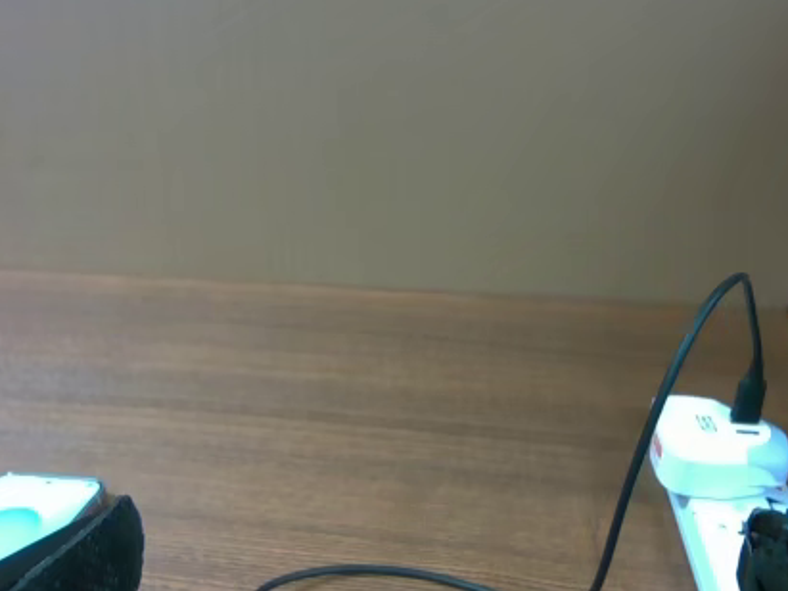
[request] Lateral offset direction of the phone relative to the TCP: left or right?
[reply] Left
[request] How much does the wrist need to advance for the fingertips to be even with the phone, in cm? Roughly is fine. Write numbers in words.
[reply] Twenty centimetres
